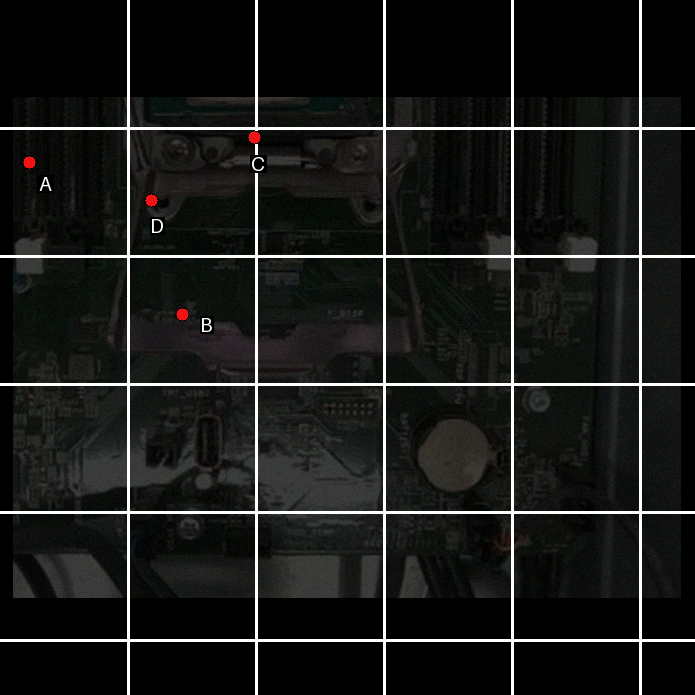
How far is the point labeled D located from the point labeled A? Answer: My estimate is 0.033 m.
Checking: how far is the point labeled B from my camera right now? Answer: Maybe 0.178 m.
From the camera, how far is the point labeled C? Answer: Maybe 0.162 m.
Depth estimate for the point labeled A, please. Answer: Approximately 0.165 m.
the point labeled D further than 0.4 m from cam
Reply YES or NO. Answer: NO
